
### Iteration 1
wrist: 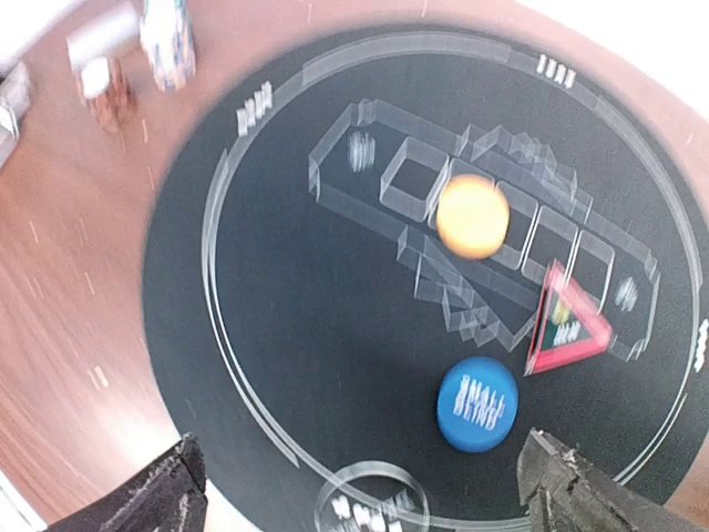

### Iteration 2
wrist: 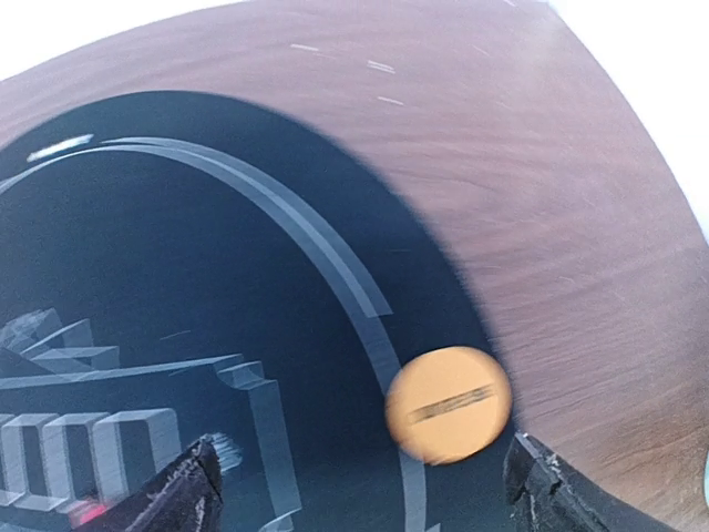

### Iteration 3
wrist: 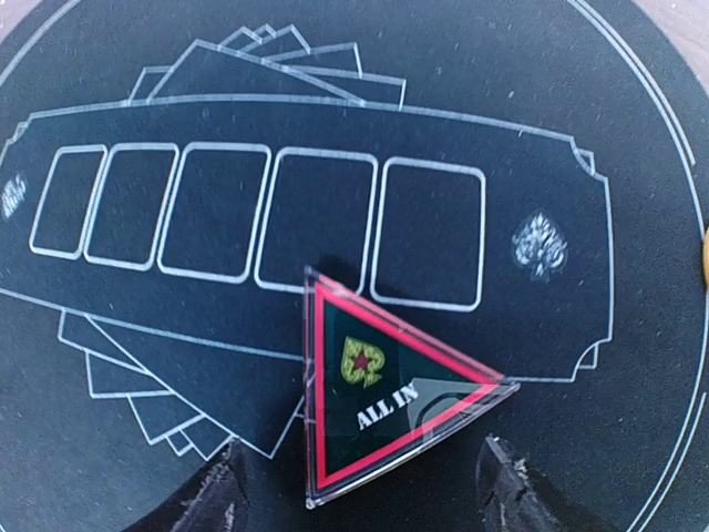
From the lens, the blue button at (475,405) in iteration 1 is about 19.8 cm away.

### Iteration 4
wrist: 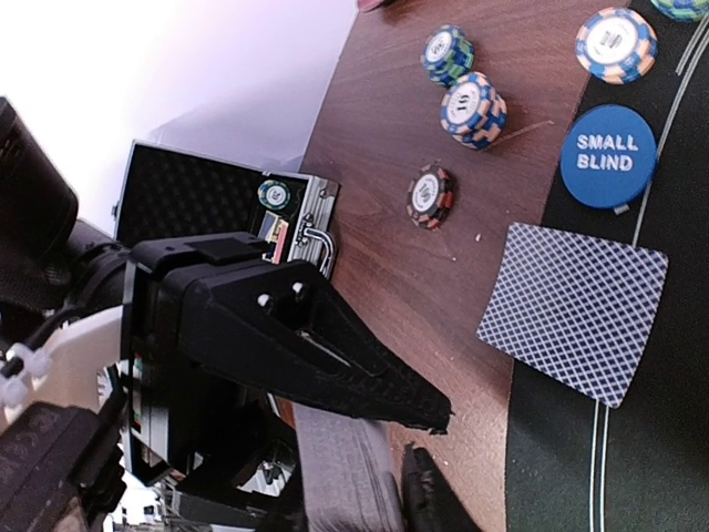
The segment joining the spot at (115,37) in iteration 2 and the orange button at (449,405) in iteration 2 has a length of 39.0 cm.
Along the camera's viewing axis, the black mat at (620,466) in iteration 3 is 9.7 cm out.
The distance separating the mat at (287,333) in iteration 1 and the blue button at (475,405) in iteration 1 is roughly 11.7 cm.
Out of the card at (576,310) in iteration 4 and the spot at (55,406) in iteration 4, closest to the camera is the spot at (55,406) in iteration 4.
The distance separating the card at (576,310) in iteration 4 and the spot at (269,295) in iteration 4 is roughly 12.4 cm.
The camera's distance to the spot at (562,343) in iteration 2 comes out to 16.8 cm.
